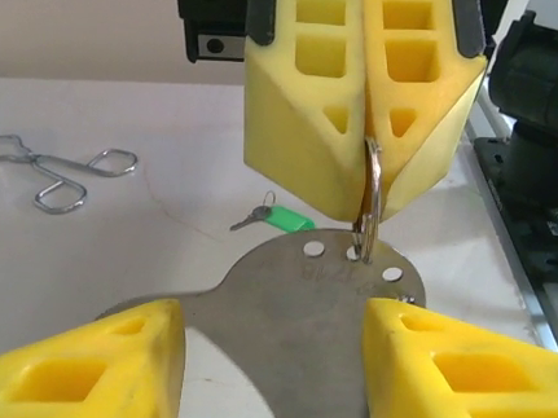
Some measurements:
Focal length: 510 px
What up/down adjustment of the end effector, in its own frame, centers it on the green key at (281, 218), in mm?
The gripper should go 169 millimeters down.
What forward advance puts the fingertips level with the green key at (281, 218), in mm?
Around 278 millimeters forward.
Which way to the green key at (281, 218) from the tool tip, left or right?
It's right for the green key at (281, 218).
